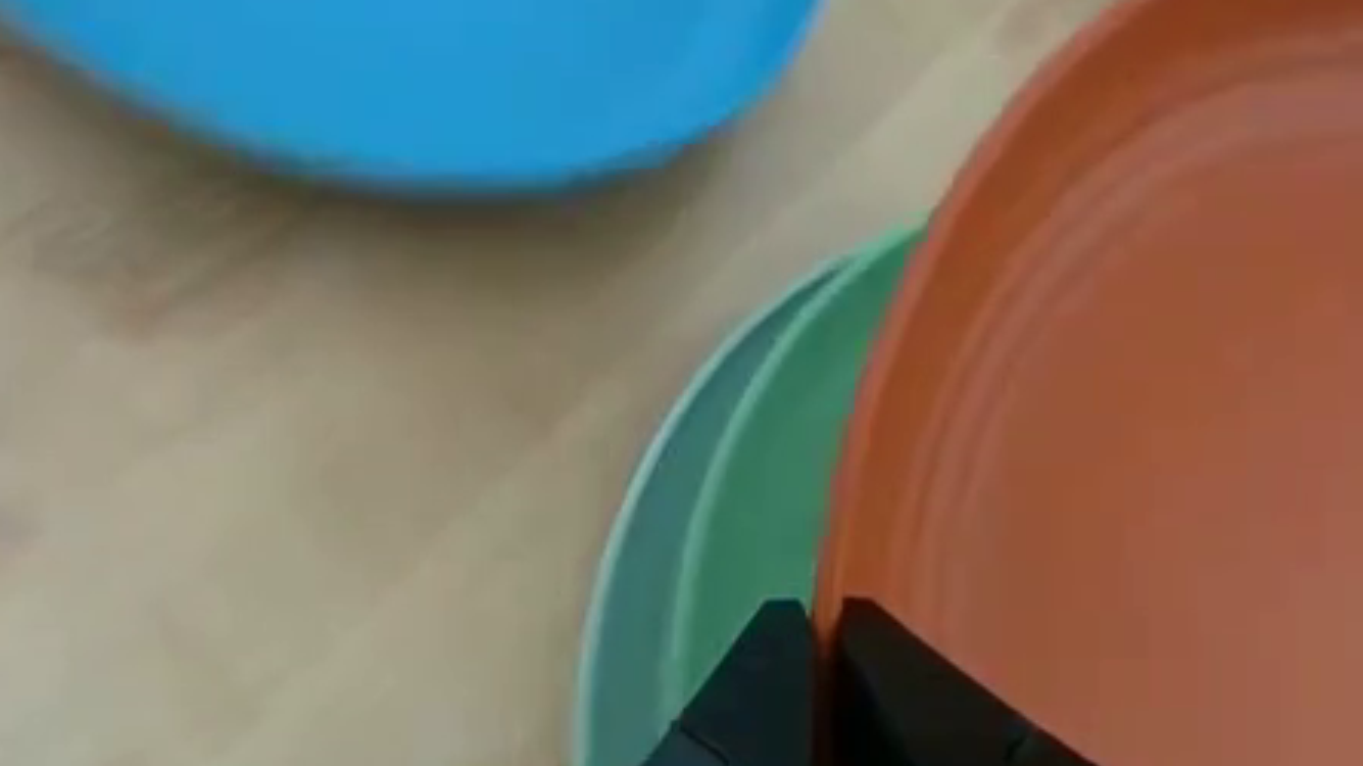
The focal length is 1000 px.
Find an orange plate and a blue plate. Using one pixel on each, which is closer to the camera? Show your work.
Orange plate: pixel (1263, 476), depth ≈ 12.4 cm
Blue plate: pixel (439, 56), depth ≈ 21.4 cm
Depths: 12.4 < 21.4
Closer to the camera: orange plate
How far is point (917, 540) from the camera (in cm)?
11.4
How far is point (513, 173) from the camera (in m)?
0.185
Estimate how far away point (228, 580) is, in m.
0.169
